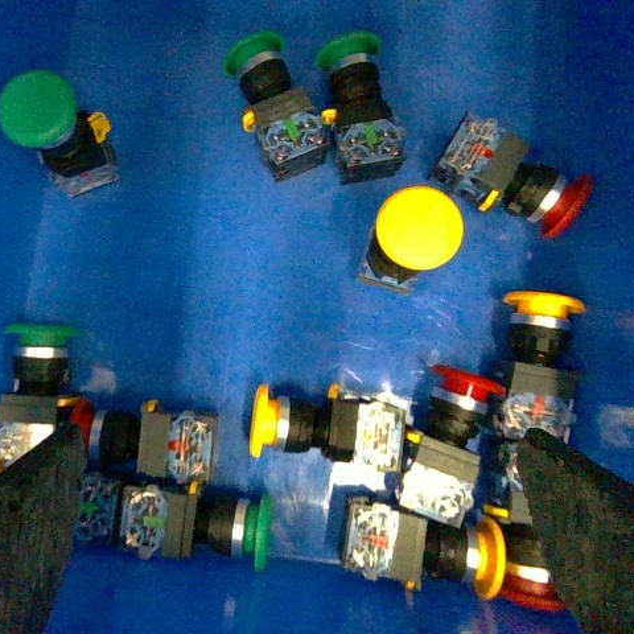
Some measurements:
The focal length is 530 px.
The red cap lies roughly 24.2 cm from the fingertips.
